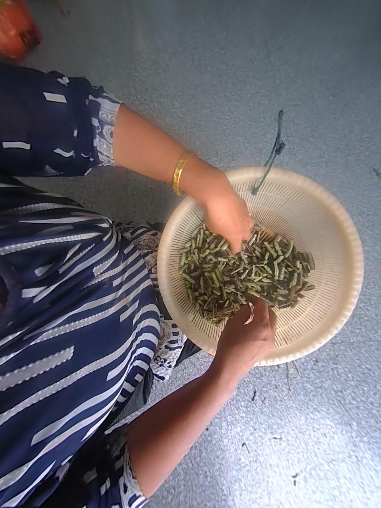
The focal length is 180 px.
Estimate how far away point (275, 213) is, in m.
0.237
